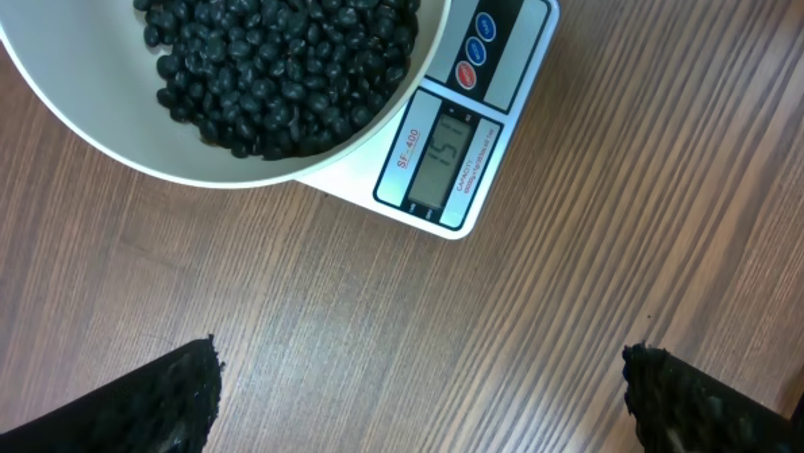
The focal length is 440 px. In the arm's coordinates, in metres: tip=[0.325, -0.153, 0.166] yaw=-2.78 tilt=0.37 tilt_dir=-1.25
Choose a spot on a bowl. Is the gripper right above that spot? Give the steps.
Bowl: pixel (204, 169)
Going straight down, the gripper lands at: (426, 239)
Gap right in the image ≈ -0.091 m
Gap up in the image ≈ 0.042 m
Image right, in the arm's axes = (cos(yaw), sin(yaw)) = (cos(-2.78), sin(-2.78)) = (-0.935, -0.354)
Image up, in the arm's axes = (-sin(yaw), cos(yaw)) = (0.354, -0.935)
Move = gap right · image right + gap up · image up = -0.091 · (-0.935, -0.354) + 0.042 · (0.354, -0.935) = (0.100, -0.007) m
Target = tip + move = (0.325, -0.153) + (0.100, -0.007) = (0.425, -0.160) m
Distance to move = √(0.100² + (-0.007)²) = 0.100 m
Lined up (within 0.02 m)? 0.100 ≥ 0.02, so no
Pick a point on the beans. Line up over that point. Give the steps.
Beans: pixel (277, 48)
Going straight down, the gripper lands at: (426, 239)
Gap right in the image ≈ -0.070 m
Gap up in the image ≈ 0.098 m
Image right, in the arm's axes = (cos(yaw), sin(yaw)) = (cos(-2.78), sin(-2.78)) = (-0.935, -0.354)
Image up, in the arm's axes = (-sin(yaw), cos(yaw)) = (0.354, -0.935)
Move = gap right · image right + gap up · image up = -0.070 · (-0.935, -0.354) + 0.098 · (0.354, -0.935) = (0.100, -0.067) m
Target = tip + move = (0.325, -0.153) + (0.100, -0.067) = (0.425, -0.220) m
Distance to move = √(0.100² + (-0.067)²) = 0.120 m
Lined up already (within 0.02 m)? 0.120 ≥ 0.02, so no
